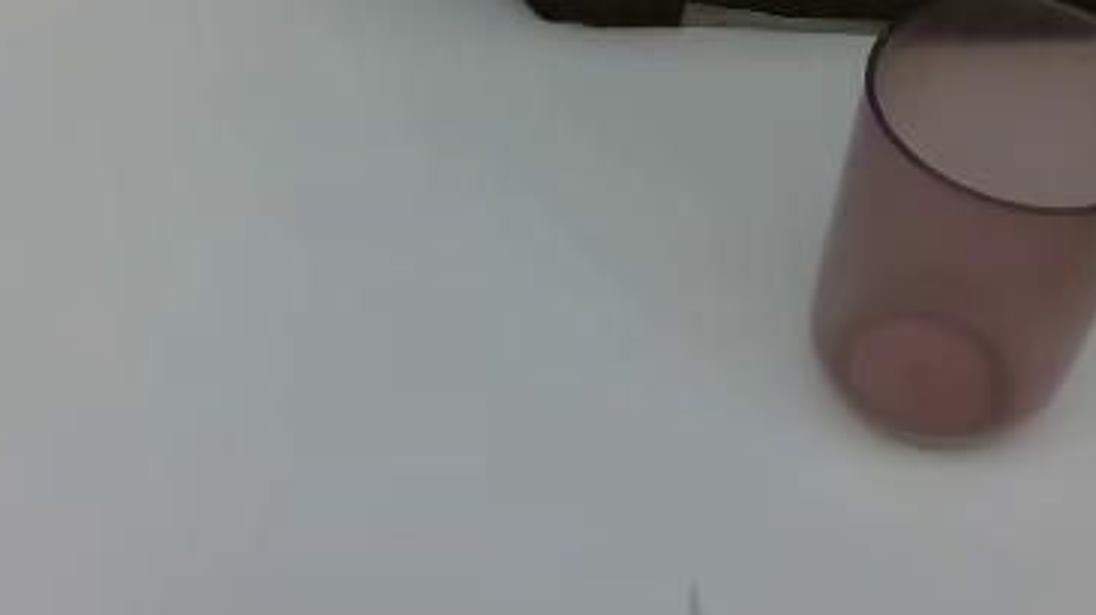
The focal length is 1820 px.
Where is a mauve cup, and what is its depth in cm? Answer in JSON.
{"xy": [1016, 145], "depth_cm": 42.4}
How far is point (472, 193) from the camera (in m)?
0.494
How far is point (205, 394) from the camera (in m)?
0.446
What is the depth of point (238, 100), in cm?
51.2
